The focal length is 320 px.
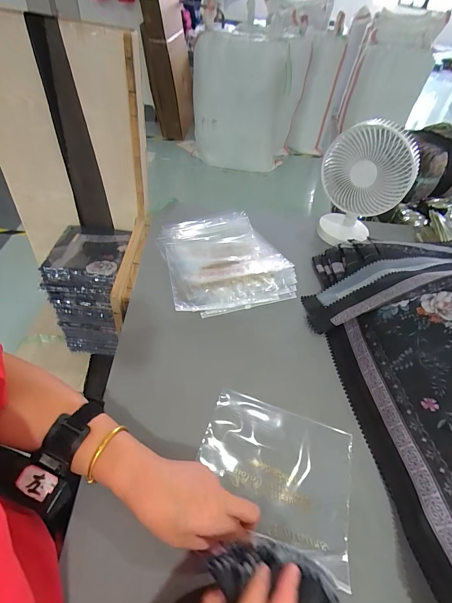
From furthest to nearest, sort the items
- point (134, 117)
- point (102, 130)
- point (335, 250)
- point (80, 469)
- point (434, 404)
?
point (335, 250) → point (102, 130) → point (134, 117) → point (434, 404) → point (80, 469)

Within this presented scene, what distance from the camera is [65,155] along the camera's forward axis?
0.65 meters

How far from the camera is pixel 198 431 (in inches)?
17.41

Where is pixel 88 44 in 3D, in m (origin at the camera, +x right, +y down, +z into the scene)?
(-0.204, -0.379, 0.468)

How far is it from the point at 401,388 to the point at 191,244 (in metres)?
0.49

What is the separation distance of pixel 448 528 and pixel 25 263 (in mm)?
1604

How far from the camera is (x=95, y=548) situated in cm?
34.7

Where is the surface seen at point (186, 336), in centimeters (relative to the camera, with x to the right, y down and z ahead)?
(-6.8, 5.9, 54.1)

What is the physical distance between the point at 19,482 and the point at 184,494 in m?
0.16

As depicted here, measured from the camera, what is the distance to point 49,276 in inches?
27.55

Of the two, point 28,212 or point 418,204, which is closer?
point 28,212

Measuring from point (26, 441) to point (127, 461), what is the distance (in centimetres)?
10.8

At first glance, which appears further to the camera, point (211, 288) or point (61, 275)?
point (61, 275)

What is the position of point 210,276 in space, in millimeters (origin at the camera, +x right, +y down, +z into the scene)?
(-31, -51, 644)

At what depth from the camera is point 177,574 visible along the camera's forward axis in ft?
1.11

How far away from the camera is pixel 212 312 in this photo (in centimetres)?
58.2

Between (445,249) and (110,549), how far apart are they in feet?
2.55

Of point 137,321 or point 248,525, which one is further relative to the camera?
point 137,321

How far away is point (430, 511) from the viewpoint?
1.199 ft

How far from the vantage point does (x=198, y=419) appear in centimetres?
45.4

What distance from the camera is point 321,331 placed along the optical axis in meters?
0.58

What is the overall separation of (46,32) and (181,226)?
0.39 meters

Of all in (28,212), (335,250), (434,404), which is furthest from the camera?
(28,212)
